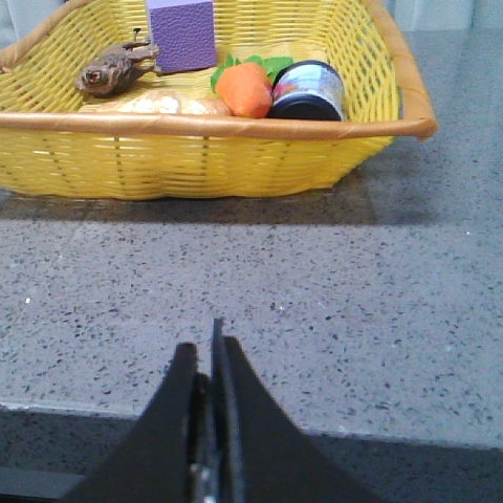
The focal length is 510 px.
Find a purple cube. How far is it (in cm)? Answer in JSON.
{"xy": [179, 23], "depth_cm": 48.3}
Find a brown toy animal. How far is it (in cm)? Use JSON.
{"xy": [112, 72], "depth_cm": 45.0}
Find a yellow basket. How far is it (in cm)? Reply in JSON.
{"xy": [7, 115], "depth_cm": 25.7}
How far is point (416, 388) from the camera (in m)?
0.185
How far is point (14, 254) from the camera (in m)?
0.274
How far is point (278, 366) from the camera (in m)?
0.198
